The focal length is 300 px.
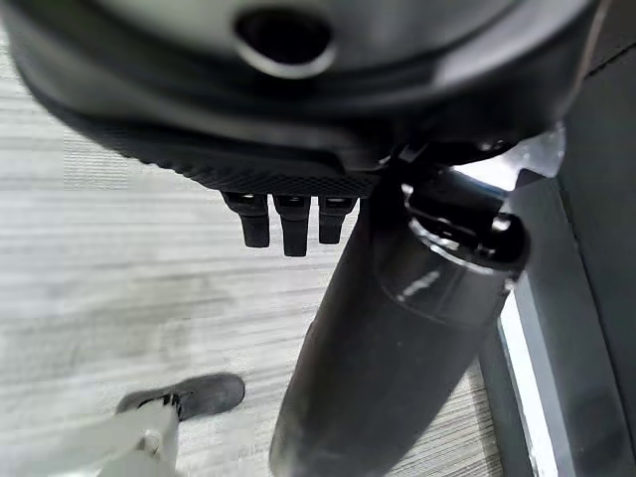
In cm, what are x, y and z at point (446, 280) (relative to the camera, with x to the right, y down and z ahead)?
(2.3, 0.6, 6.1)

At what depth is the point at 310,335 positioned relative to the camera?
9.6 centimetres

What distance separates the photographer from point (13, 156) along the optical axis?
0.508 metres

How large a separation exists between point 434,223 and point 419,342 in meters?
0.026

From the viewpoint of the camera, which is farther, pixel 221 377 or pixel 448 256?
pixel 221 377

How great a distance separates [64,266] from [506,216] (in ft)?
2.162

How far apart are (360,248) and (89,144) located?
2.246 feet

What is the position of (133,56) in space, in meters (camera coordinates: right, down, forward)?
(-0.028, -0.028, 0.043)

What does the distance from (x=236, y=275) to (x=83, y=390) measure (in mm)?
296

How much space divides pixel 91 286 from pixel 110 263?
1.83 inches

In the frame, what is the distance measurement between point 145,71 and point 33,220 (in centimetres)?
66.0

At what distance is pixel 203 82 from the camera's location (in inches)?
1.84

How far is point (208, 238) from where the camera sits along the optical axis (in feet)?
1.948

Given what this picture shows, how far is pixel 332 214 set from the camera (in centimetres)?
14.4

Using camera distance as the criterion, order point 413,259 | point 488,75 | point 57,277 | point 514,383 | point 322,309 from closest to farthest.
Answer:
point 488,75, point 413,259, point 322,309, point 57,277, point 514,383

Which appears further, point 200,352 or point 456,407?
point 456,407

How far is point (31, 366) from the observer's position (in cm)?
46.8

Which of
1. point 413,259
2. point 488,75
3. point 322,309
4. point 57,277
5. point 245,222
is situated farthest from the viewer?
point 57,277

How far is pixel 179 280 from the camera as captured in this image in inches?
22.13

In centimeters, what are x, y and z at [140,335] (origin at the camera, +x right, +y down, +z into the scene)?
(-33.4, 14.8, 52.6)

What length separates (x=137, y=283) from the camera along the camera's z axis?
0.539 metres

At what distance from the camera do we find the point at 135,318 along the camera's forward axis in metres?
0.528
